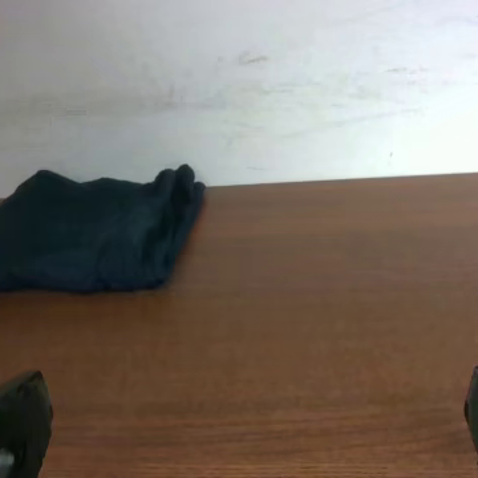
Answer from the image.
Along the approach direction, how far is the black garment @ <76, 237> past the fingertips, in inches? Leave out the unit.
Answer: 14.3
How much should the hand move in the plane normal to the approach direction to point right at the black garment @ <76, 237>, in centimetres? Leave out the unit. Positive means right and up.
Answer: -20.9, -13.8
